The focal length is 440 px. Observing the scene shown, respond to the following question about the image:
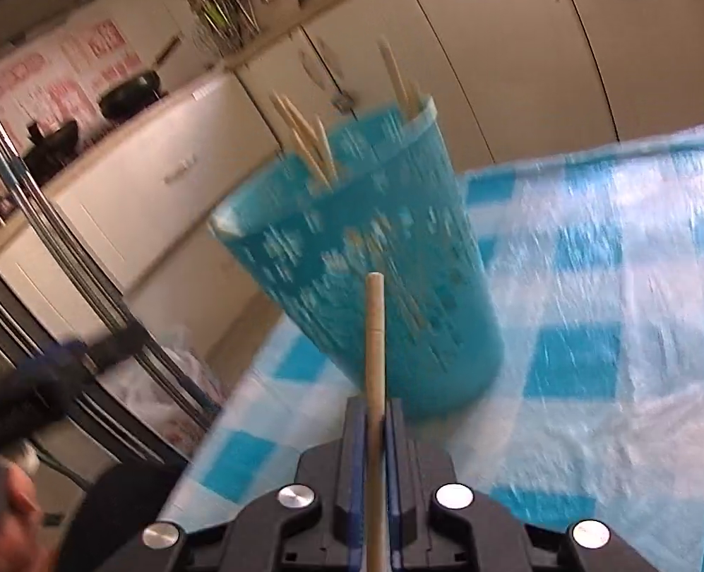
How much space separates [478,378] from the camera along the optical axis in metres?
0.240

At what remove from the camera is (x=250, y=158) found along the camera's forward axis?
1.404 metres

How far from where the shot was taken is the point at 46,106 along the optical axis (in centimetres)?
131.7

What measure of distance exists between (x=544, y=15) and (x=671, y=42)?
0.308 metres

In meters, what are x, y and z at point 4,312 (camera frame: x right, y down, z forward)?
(-0.403, 0.024, 0.382)

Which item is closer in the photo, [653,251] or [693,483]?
[693,483]

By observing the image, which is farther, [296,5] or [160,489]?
[296,5]

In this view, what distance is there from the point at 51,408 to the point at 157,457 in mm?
453

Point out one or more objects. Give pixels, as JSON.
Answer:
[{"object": "single pale wooden chopstick", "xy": [374, 342]}]

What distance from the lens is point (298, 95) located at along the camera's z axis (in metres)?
1.310

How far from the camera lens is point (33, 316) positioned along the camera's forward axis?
1.361ft

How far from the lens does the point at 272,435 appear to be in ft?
1.019

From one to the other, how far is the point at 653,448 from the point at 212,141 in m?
1.380

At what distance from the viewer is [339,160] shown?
0.275m

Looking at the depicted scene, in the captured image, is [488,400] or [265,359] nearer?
[488,400]

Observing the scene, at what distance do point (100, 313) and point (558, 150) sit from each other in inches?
43.77

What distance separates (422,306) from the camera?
0.671ft

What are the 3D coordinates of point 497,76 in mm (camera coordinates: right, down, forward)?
(362, -538, 971)
